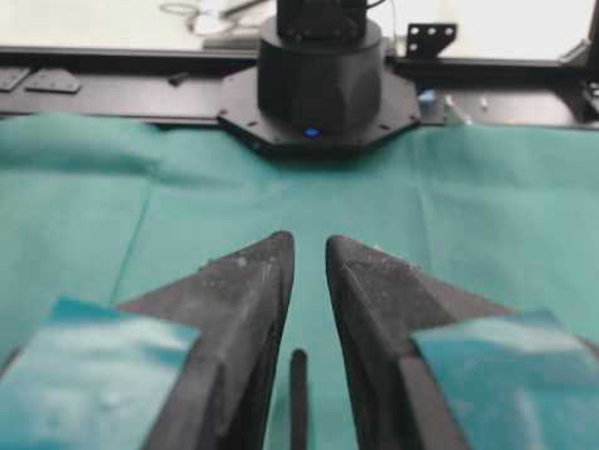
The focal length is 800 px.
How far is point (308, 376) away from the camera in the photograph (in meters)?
0.538

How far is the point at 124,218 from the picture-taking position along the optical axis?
2.311 feet

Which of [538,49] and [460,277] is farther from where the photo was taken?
[538,49]

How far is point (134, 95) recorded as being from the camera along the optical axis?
0.927 metres

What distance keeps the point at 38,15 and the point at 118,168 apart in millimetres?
783

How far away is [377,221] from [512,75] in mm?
397

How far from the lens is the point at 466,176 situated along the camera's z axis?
78.4cm

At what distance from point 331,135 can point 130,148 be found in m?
0.200

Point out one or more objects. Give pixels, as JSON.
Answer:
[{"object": "Velcro", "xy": [298, 411]}]

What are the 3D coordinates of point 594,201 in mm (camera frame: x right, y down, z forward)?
(274, -22, 750)

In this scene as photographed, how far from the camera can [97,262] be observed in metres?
0.647

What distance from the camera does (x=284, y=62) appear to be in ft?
2.566

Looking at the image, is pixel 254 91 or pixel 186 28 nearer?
pixel 254 91

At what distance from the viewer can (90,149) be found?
2.589 feet

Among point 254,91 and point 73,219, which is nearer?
point 73,219

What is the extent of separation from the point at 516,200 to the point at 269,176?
23.2 cm

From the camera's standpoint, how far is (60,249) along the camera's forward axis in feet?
2.165

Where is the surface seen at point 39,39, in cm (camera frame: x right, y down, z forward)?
(-43.2, -30.8, 132.8)
